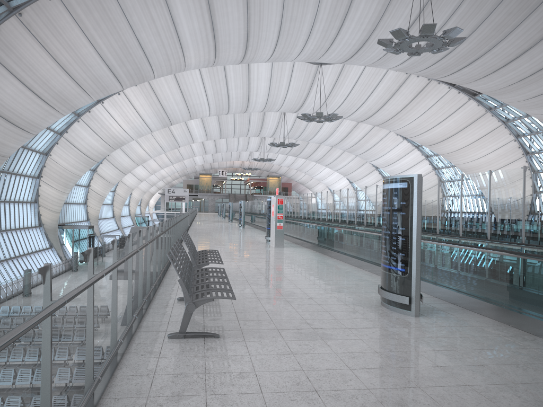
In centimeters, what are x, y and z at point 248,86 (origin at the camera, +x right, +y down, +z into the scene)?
(-214, -1088, 4358)

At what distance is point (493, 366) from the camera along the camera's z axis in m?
4.26

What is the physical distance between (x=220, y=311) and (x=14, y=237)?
37.3 meters

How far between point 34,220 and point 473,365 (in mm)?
44631

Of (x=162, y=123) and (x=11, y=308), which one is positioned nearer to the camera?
(x=11, y=308)

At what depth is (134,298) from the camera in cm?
586

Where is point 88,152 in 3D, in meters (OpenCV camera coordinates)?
(-17.20, -4.75, 44.15)

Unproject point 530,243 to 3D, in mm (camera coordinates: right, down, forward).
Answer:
(4308, 666, 7820)

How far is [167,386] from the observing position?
360cm

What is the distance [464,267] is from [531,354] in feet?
8.04

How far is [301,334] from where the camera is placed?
5210 millimetres

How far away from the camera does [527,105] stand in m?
35.1

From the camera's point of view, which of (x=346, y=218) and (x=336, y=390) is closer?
(x=336, y=390)

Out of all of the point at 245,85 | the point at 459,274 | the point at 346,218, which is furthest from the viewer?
the point at 245,85

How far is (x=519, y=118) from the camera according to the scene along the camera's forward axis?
143 feet

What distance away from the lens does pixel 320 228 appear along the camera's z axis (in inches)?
613

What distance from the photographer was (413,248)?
244 inches

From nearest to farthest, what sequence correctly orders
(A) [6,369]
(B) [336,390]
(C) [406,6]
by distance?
(A) [6,369] → (B) [336,390] → (C) [406,6]

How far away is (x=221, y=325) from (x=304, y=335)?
1009 mm

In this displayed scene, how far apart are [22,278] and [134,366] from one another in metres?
2.20

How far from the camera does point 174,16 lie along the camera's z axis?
24934 millimetres

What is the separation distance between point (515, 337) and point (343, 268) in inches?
233

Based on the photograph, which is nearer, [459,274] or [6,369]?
[6,369]
